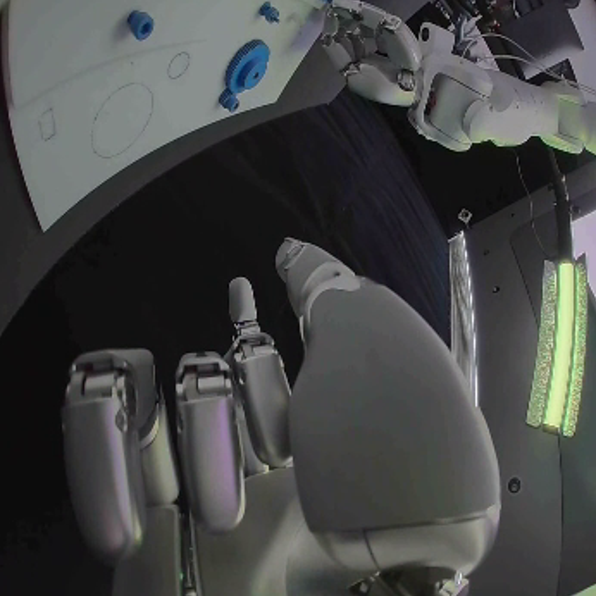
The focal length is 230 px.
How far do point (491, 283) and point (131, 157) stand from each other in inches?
95.60

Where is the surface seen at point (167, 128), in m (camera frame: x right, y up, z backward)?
(-0.144, 0.155, -0.217)

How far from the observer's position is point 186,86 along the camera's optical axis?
7.57 inches

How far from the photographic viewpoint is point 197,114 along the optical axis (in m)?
0.243

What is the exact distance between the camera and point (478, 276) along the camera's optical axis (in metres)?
1.884

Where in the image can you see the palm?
(366,417)

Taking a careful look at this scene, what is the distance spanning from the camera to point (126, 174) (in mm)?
221

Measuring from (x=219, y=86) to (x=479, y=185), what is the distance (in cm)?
293.8

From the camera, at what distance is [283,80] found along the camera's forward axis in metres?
0.338

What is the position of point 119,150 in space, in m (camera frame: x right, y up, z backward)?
(-0.172, 0.119, -0.175)

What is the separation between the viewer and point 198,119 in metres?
0.253

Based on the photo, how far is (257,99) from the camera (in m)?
0.330

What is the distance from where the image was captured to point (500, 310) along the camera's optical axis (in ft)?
4.778
